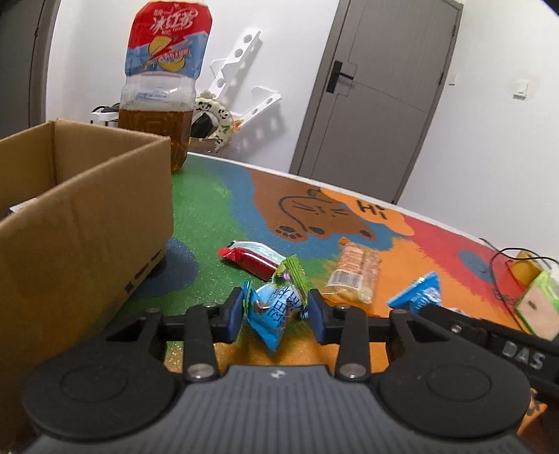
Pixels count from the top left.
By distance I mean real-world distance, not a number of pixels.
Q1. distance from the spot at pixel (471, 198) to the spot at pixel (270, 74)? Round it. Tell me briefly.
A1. Around 141 cm, point to point.

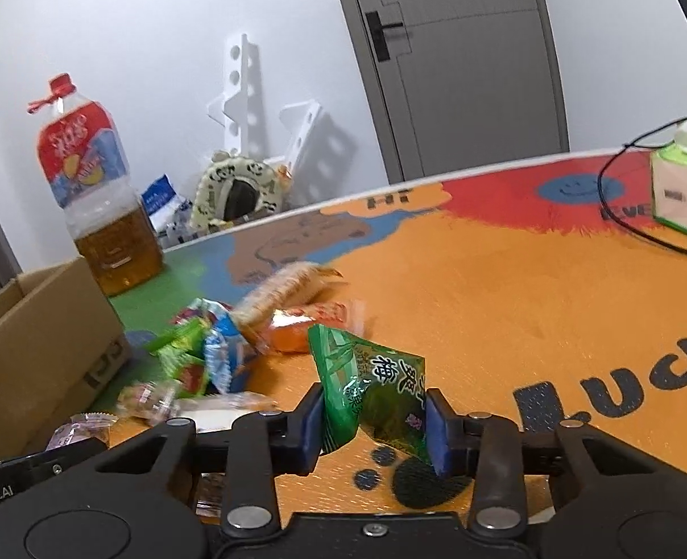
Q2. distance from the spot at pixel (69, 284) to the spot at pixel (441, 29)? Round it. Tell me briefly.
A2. Around 177 cm, point to point.

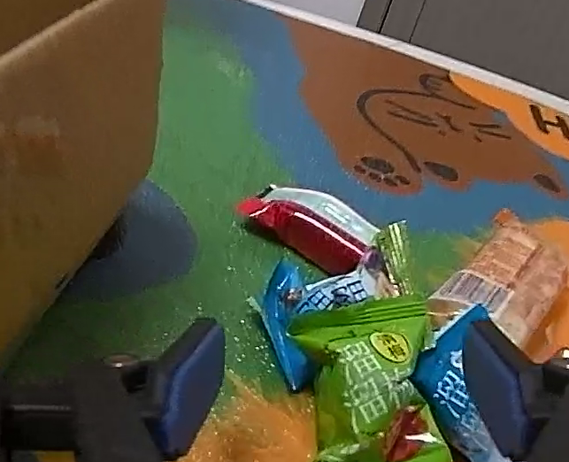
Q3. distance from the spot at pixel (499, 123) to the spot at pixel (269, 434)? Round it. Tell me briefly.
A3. Around 28 cm, point to point.

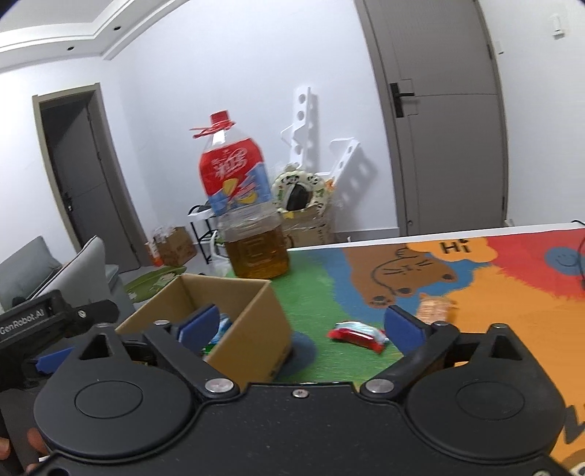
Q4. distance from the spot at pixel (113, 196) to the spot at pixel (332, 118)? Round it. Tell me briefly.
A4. Around 222 cm, point to point.

